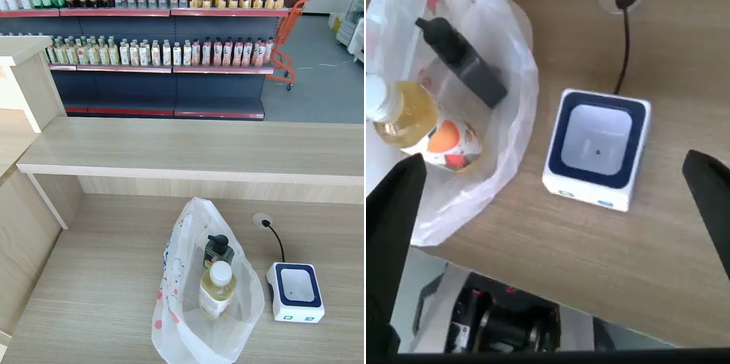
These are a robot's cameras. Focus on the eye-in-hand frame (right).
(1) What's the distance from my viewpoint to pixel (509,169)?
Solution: Approximately 36.7 centimeters.
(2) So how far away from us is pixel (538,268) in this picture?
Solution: Approximately 38.5 centimeters.
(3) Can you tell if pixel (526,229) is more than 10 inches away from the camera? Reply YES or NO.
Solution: YES.
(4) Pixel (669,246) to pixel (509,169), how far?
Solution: Approximately 19.0 centimeters.
